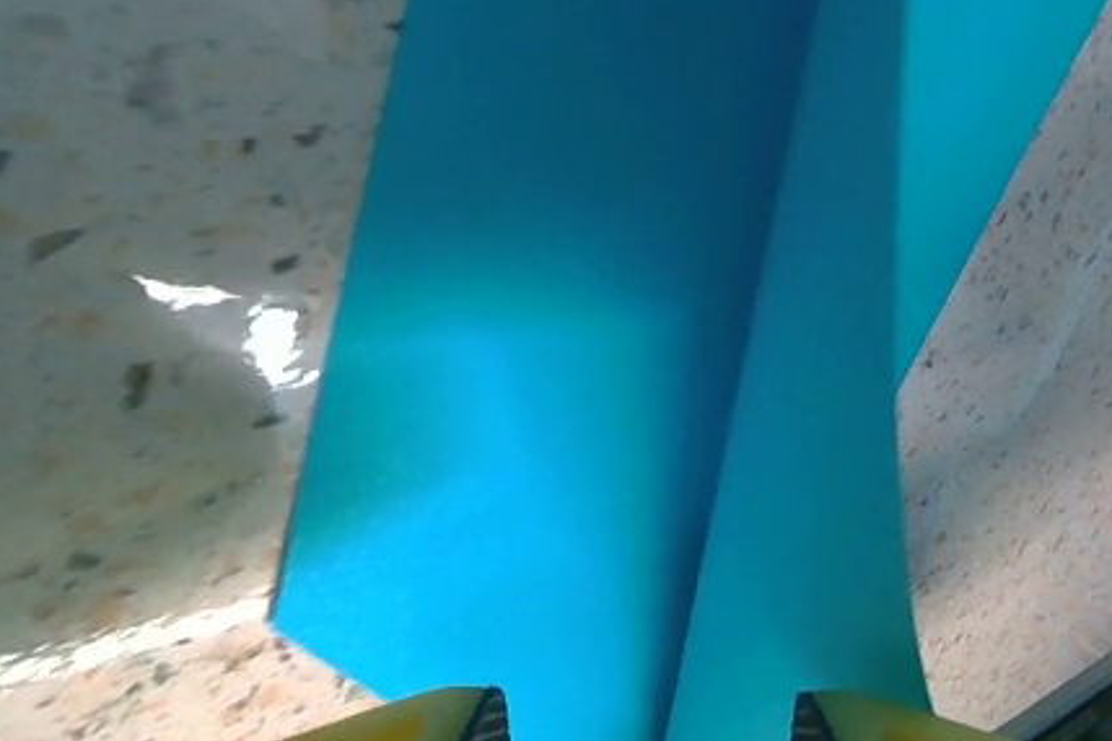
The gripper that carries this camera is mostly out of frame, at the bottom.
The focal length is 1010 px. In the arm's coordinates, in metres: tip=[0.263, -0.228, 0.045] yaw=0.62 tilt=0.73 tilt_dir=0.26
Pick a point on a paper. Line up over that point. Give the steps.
Paper: pixel (587, 265)
Where the gripper would land: (454, 518)
Gap right in the image ≈ 0.020 m
Gap up in the image ≈ 0.026 m
Image right, in the arm's axes = (cos(yaw), sin(yaw)) = (cos(0.62), sin(0.62)) = (0.814, 0.581)
Image up, in the arm's axes = (-sin(yaw), cos(yaw)) = (-0.581, 0.814)
Move = gap right · image right + gap up · image up = 0.020 · (0.814, 0.581) + 0.026 · (-0.581, 0.814) = (0.001, 0.033) m
Goal = tip + move = (0.263, -0.228) + (0.001, 0.033) = (0.264, -0.195) m
Distance to move = √(0.001² + 0.033²) = 0.033 m
Already lined up (within 0.02 m)? 0.033 ≥ 0.02, so no
